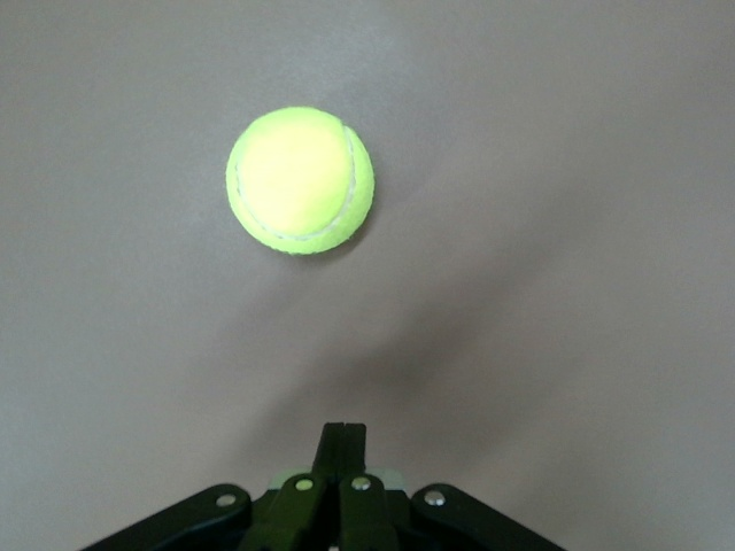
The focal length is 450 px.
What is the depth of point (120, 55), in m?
0.215
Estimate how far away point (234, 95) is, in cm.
22.1
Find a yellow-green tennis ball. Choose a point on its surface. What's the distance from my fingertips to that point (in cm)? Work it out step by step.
Where the fingertips would meet: at (343, 448), depth ≈ 16.4 cm
Yellow-green tennis ball: at (300, 178), depth ≈ 18.1 cm
Forward = object depth − fingertip depth = 18.1 − 16.4 = 1.7 cm
Right of the fingertips ≈ -1.9 cm
Down from the fingertips ≈ -10.4 cm
Straight-line distance = √(forward² + right² + down²) = √(1.7² + (-1.9)² + (-10.4)²) = 10.7 cm
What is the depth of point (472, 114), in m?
0.230
